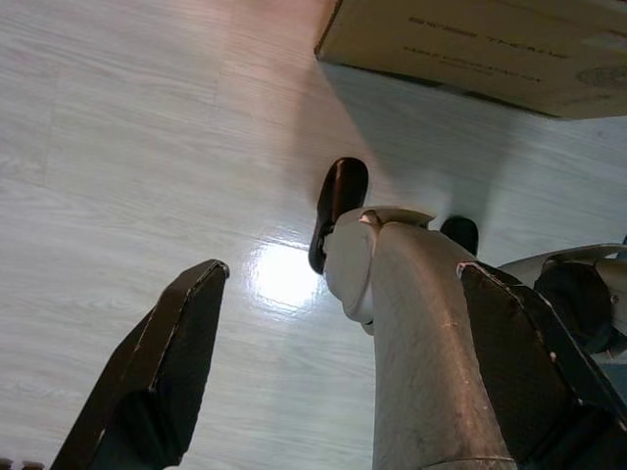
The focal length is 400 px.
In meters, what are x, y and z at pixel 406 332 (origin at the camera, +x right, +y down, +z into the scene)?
(0.036, 0.040, 0.161)

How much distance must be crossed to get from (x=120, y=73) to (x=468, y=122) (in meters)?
0.518

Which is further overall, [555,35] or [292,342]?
[292,342]

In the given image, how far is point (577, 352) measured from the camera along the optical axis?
7.3cm

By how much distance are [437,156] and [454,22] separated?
0.288 m

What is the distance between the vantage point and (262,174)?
614mm

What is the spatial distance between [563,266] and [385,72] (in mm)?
365

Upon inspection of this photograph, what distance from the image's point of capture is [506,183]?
643 millimetres

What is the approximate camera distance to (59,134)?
0.582m

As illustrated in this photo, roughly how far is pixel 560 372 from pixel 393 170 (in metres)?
0.572

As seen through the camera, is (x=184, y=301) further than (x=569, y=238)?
No

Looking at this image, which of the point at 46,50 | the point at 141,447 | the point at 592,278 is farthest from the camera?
the point at 46,50

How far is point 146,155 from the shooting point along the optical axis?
596mm

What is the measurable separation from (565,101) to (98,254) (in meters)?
0.698

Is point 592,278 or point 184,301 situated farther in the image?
point 592,278

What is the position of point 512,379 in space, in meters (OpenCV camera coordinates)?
(0.041, 0.030, 0.083)

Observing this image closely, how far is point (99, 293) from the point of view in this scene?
64.0 centimetres

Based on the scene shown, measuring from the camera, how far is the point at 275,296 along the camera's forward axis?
664 millimetres

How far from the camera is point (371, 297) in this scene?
0.260 m

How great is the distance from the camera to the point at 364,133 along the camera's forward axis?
0.608 m

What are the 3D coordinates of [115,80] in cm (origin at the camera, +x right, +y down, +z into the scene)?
(-28.8, -22.0, 57.0)

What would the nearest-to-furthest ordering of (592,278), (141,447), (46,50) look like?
(141,447), (592,278), (46,50)

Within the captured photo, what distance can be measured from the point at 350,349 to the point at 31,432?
1.843 feet
